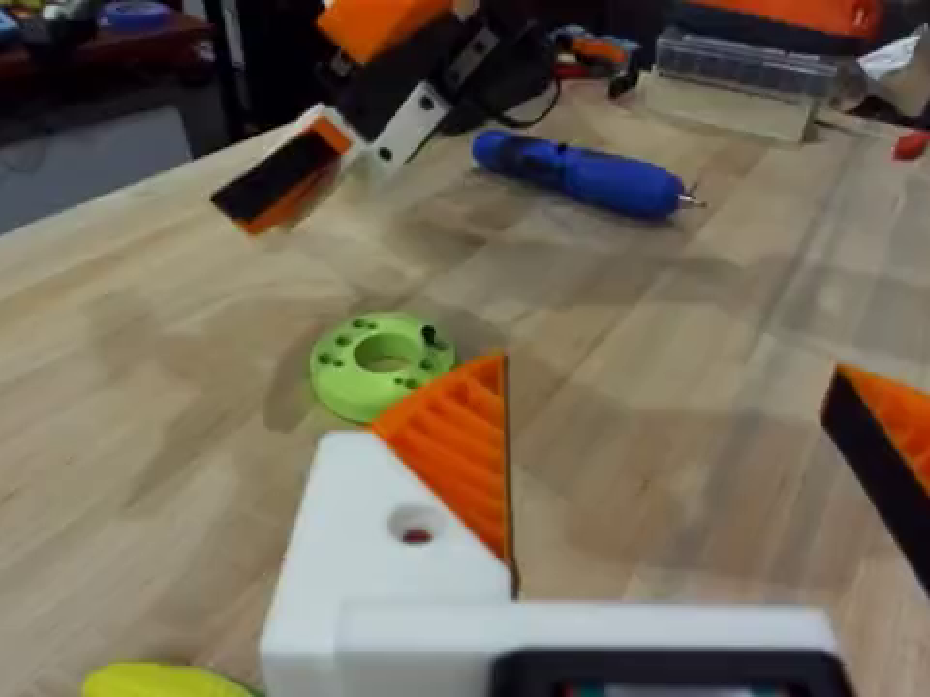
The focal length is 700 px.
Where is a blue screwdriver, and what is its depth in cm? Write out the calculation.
Pixel: (624, 184)
Opposite edges: (474, 148), (701, 204)
Span in the image = √((701 − 474)² + (204 − 148)²) = 234 px
Actual span ≈ 22.2 cm
Distance = focal length × actual span ÷ span in the image = 700 × 22.2 ÷ 234 = 66.4 cm
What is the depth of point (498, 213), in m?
0.628
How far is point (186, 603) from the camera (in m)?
0.315
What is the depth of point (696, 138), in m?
0.798
